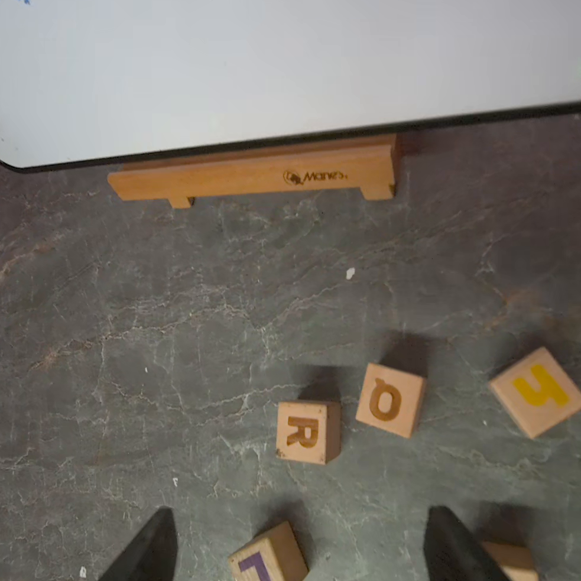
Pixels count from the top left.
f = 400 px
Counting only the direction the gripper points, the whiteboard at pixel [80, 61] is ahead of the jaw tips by 19.7 centimetres.
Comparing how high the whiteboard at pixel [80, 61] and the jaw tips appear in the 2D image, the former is higher.
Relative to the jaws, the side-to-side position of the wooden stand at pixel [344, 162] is 2.3 centimetres right.
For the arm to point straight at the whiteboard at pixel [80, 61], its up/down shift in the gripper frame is 10.4 centimetres up.
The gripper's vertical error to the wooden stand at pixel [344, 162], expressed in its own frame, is 5.9 centimetres up.
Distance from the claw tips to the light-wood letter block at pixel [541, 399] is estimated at 14.4 centimetres.
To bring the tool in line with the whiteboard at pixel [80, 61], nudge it left.
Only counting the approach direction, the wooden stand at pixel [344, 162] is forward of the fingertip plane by 15.6 centimetres.
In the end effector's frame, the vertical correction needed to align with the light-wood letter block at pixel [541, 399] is 2.9 centimetres down.
